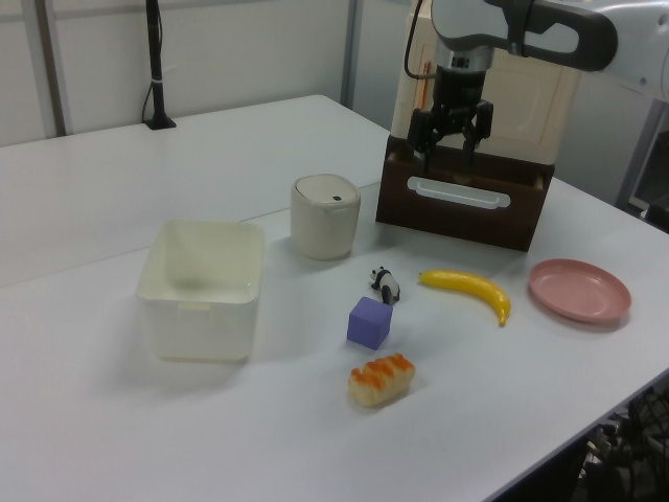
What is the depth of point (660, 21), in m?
0.641
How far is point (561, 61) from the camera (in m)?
0.703
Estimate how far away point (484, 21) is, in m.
0.757
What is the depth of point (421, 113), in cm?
97.2
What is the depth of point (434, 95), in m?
0.985
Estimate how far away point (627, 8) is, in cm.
66.0
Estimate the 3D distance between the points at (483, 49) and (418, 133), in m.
0.152
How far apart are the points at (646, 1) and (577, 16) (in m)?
0.068
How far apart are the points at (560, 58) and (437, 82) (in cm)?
28.9
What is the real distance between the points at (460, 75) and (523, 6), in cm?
23.5
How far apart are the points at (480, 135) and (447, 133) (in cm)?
7.4
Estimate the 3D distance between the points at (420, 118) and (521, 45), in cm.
25.8
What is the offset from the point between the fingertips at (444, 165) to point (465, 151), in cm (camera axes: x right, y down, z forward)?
3.7, -2.6, 1.3
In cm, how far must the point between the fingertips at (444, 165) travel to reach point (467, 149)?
5.0
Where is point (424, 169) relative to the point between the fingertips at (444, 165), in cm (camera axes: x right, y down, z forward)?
-3.7, 1.1, -3.2
